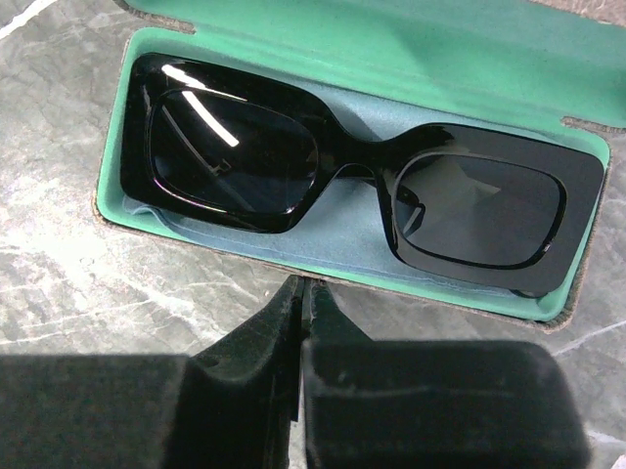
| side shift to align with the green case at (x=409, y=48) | right: 0.027 m |
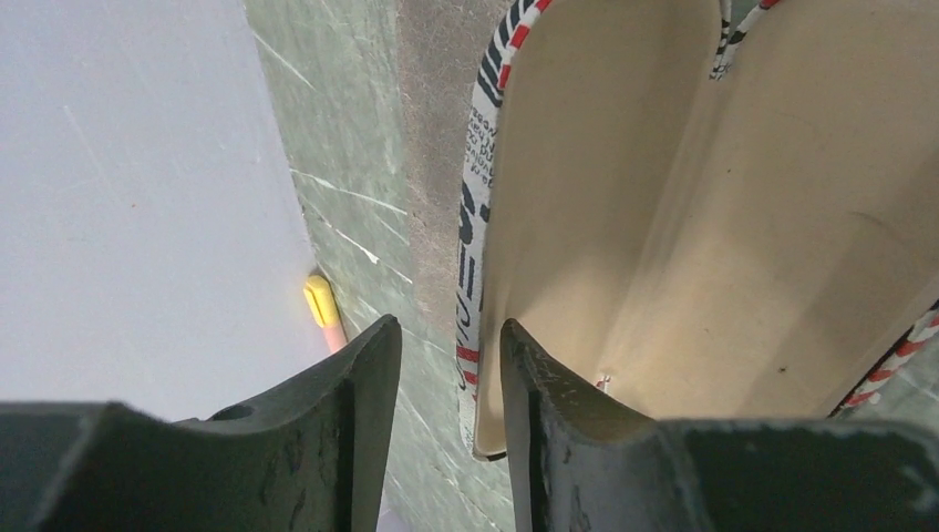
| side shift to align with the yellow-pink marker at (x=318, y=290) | left: 0.121 m |
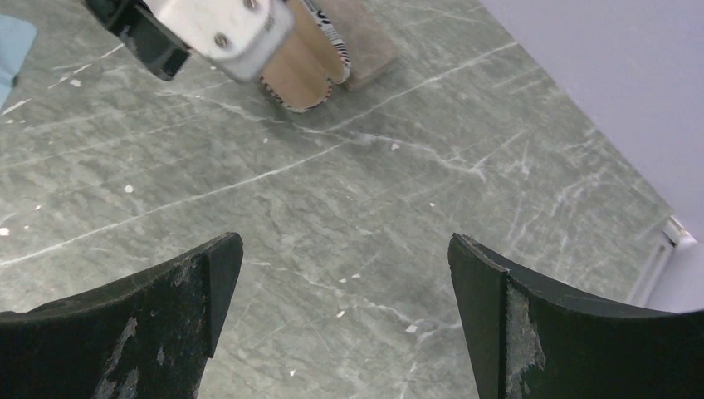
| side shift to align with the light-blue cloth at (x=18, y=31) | left: 0.307 m |
